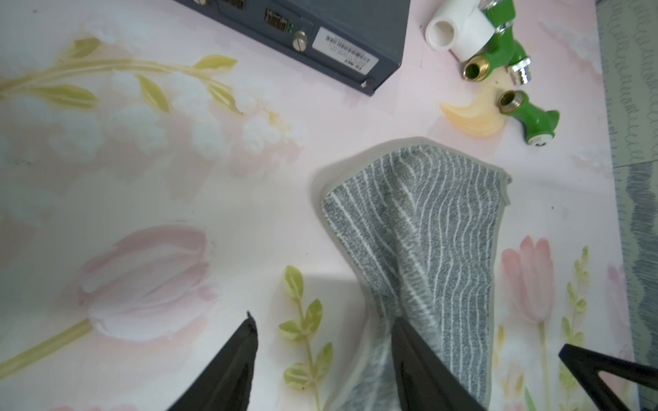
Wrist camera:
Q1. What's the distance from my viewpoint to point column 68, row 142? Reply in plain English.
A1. I'd estimate 132 mm.

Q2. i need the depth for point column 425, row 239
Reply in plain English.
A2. Looks like 213 mm.

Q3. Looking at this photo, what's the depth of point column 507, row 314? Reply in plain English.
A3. 244 mm, roughly.

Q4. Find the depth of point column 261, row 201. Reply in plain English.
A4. Estimated at 167 mm.

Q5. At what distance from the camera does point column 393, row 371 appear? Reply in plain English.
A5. Close to 180 mm.

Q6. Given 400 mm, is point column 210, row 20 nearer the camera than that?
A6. Yep.

